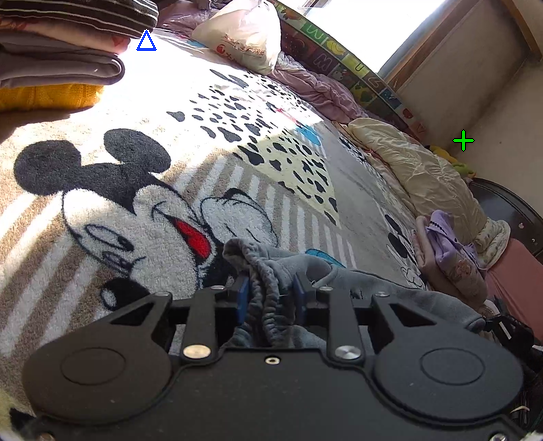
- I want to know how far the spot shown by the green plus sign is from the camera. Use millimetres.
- 1577 mm.
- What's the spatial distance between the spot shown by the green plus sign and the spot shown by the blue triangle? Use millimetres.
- 2209 mm.
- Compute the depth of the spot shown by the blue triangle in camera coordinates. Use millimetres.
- 482 mm.
